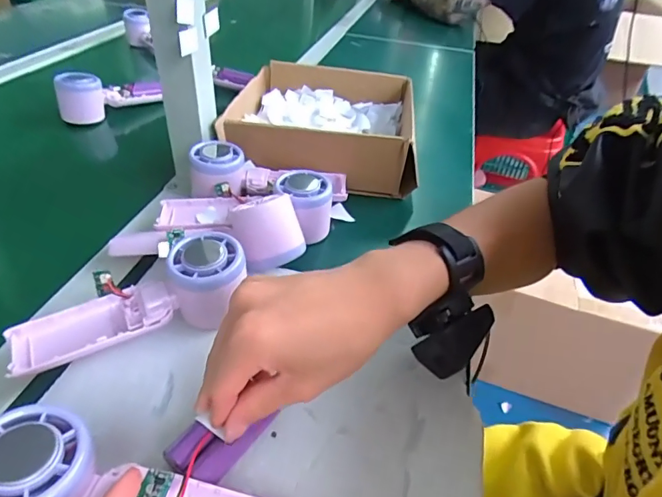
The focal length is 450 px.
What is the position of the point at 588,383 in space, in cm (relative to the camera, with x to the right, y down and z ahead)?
(62.1, 32.5, 110.0)

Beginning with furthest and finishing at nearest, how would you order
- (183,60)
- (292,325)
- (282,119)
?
(282,119) → (183,60) → (292,325)

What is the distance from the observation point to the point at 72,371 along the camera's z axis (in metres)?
0.304

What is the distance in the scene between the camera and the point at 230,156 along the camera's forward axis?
458mm

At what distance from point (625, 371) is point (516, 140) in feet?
2.339

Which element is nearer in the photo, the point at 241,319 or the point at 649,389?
the point at 241,319

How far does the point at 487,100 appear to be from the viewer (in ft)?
4.165

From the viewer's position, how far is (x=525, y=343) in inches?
43.90

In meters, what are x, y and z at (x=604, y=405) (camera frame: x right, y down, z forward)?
(0.656, 0.378, 1.095)

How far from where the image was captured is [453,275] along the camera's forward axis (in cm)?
29.0

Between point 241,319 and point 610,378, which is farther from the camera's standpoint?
point 610,378

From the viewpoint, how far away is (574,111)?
1291mm

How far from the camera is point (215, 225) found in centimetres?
41.6

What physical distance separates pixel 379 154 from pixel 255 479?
33.6 cm

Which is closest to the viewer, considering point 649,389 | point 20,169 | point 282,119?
point 649,389

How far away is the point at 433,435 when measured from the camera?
11.45 inches

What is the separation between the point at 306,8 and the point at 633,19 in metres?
1.696

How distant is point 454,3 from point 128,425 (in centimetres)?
118.6

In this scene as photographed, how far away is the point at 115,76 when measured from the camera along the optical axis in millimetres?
908

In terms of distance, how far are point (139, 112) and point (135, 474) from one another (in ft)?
1.842

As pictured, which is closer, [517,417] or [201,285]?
[201,285]

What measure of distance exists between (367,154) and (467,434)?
298 millimetres

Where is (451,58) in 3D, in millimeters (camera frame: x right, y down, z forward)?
(259, -409, 972)
